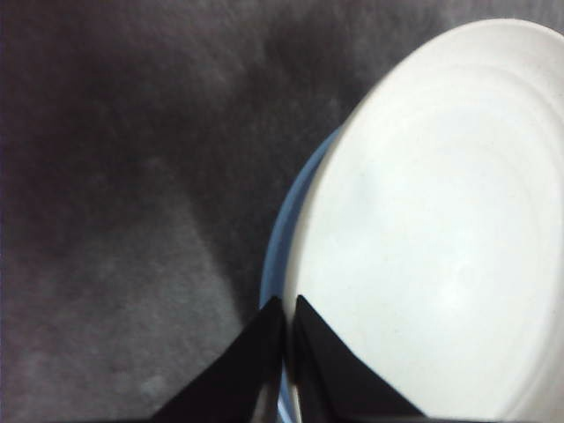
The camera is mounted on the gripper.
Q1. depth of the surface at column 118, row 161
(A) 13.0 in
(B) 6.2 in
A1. B

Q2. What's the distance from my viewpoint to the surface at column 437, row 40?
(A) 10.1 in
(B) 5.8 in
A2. B

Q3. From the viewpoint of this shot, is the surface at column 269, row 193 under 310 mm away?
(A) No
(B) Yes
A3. B

